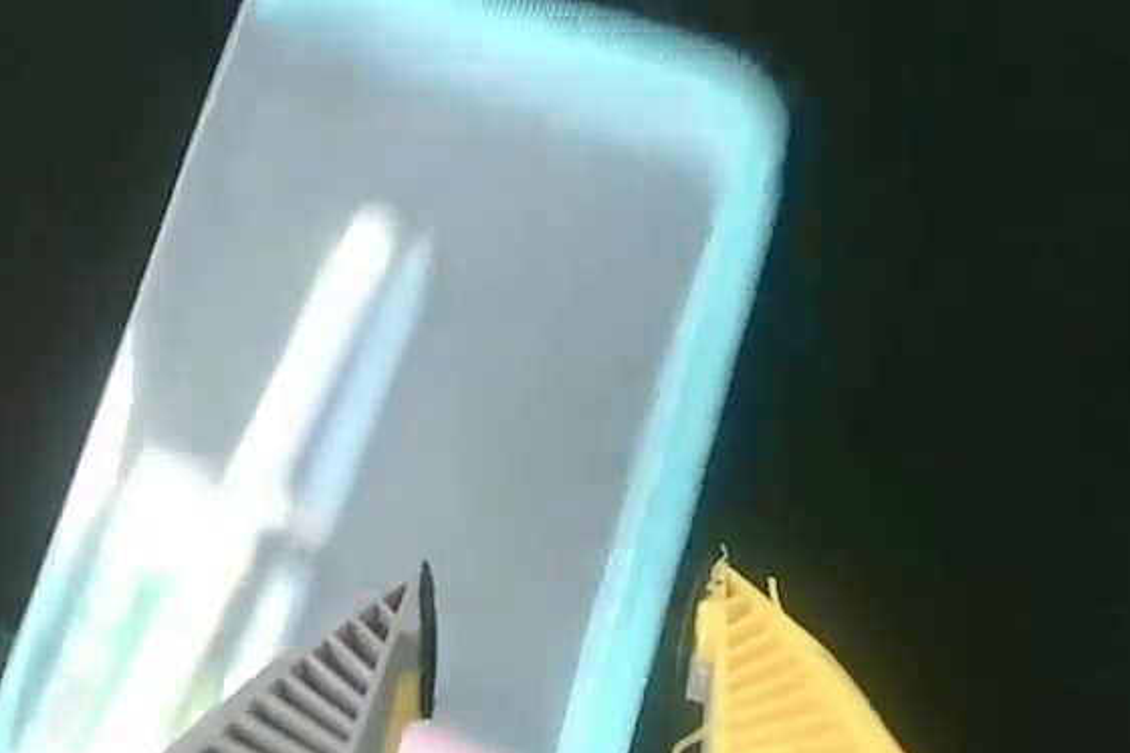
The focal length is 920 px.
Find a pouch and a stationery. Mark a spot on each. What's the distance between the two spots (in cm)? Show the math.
Pouch: pixel (707, 386), depth ≈ 22.6 cm
Stationery: pixel (315, 386), depth ≈ 22.9 cm
Gap in the image plane ≈ 9.7 cm
Depth gap = 22.9 − 22.6 = 0.3 cm
Total distance = √(gap in the image plane² + depth gap²) = √(9.7² + 0.3²) = 9.7 cm
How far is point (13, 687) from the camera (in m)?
0.22
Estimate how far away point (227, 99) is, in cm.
24.6
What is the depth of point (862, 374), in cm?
22.7
